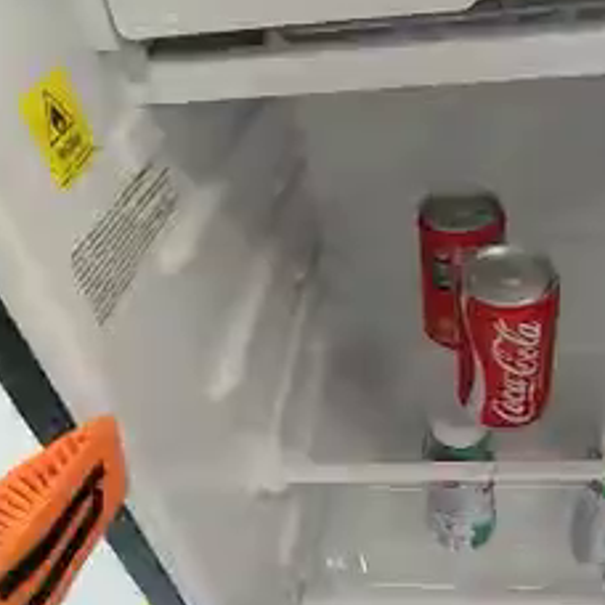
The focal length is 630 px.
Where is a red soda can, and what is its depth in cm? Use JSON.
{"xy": [510, 285], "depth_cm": 34.7}
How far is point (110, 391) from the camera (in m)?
0.235
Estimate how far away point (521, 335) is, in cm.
34.5
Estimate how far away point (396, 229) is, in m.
0.585
